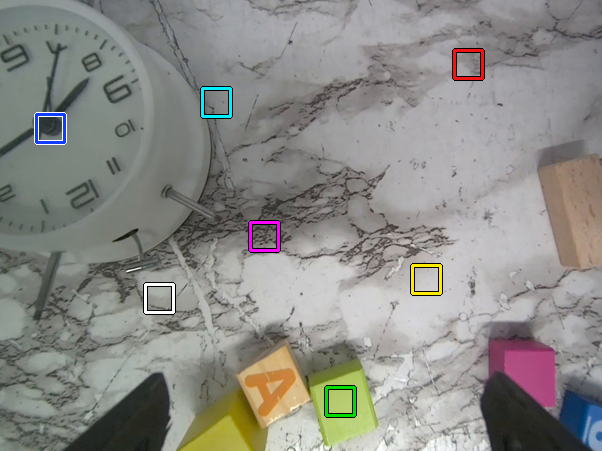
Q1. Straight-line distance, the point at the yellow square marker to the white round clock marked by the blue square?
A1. Approximately 20.0 cm.

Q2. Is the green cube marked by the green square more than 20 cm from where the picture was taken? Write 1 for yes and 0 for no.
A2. 0

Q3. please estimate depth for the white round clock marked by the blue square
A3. Approximately 14.5 cm.

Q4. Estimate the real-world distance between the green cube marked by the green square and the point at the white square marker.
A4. Approximately 11.3 cm.

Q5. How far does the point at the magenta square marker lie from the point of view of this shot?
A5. Approximately 19.0 cm.

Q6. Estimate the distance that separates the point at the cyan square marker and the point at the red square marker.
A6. Approximately 15.7 cm.

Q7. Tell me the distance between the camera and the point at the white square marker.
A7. Approximately 19.0 cm.

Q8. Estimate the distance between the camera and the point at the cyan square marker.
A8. Approximately 19.1 cm.

